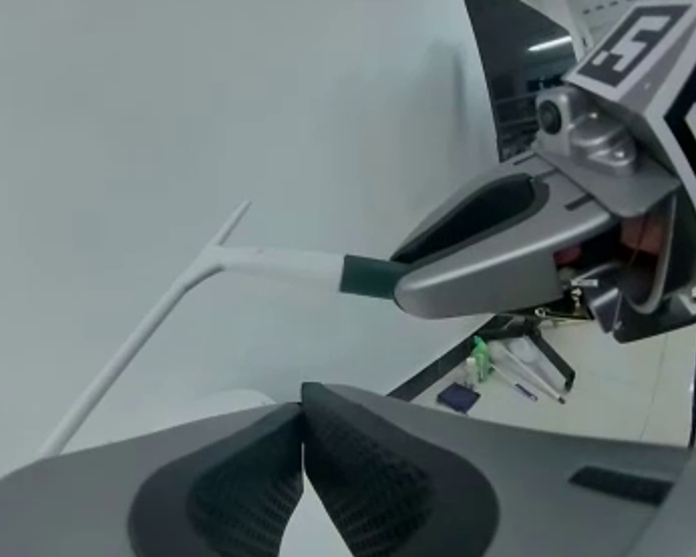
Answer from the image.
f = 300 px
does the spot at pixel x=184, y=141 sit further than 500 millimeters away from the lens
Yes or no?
yes
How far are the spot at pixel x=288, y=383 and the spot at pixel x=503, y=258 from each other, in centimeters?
94.1 centimeters
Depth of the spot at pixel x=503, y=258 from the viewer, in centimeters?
12.3 centimeters
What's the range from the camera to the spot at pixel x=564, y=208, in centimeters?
11.9 centimeters
